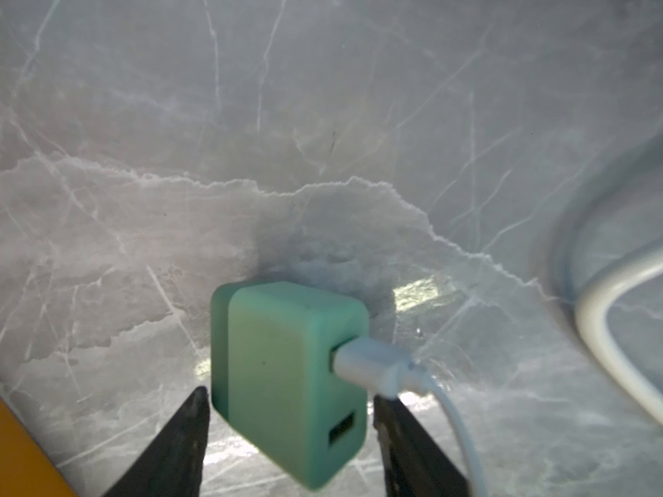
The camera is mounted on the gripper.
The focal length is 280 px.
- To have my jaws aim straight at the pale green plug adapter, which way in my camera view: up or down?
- Up.
